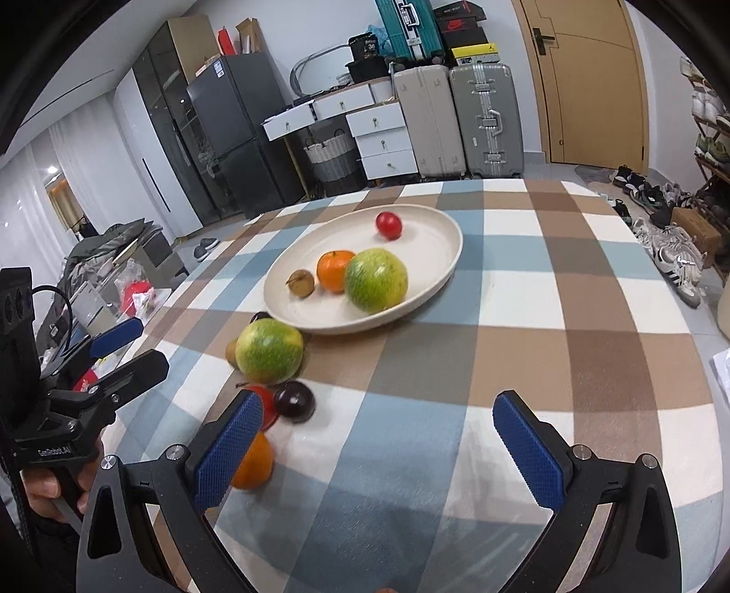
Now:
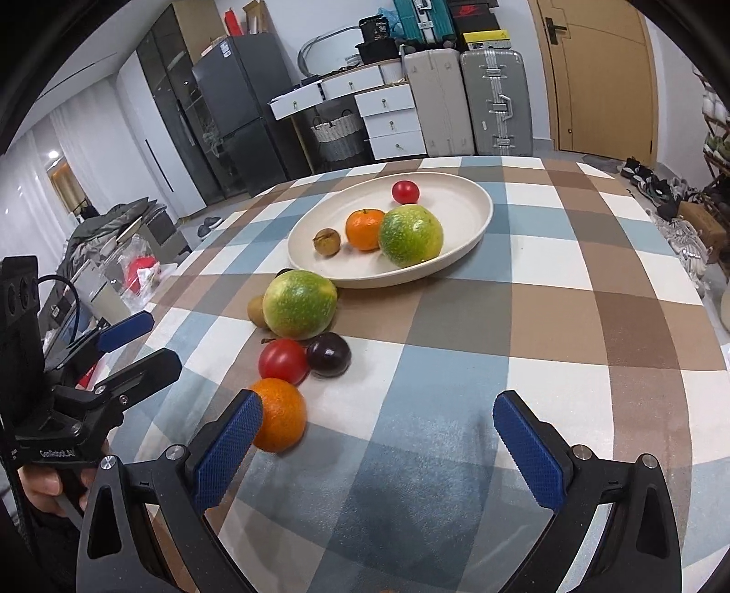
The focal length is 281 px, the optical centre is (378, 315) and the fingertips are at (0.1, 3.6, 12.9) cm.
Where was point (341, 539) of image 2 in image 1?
[304, 570]
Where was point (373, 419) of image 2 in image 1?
[333, 463]
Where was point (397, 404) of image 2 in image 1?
[356, 450]
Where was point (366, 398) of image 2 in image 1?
[327, 443]
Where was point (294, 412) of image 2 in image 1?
[262, 454]
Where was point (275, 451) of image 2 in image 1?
[247, 489]
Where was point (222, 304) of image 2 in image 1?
[206, 342]
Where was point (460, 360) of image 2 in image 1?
[417, 409]
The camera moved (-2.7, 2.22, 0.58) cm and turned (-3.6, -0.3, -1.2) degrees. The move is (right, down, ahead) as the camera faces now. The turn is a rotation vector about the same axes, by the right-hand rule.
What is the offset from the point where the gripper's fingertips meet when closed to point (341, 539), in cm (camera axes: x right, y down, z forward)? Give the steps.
Same point in image 1: (304, 570)
Lens distortion: too large to triangulate
Estimated depth ≈ 11.3 cm
Right of the camera ≈ -2.0 cm
Down from the camera ≈ 12.0 cm
From the fingertips = (right, down, depth) - fingertips = (-2.0, 12.0, 11.3) - (0.1, 3.6, 12.9) = (-2.1, 8.4, -1.6) cm
Is that point where the fingertips would close? no
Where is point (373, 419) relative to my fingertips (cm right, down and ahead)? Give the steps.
Same point in image 1: (333, 463)
Lens distortion: too large to triangulate
Estimated depth ≈ 16.1 cm
Right of the camera ≈ -0.3 cm
Down from the camera ≈ 6.3 cm
From the fingertips = (right, down, depth) - fingertips = (-0.3, 6.3, 16.1) - (0.1, 3.6, 12.9) = (-0.4, 2.7, 3.2) cm
Is that point where the fingertips would close? no
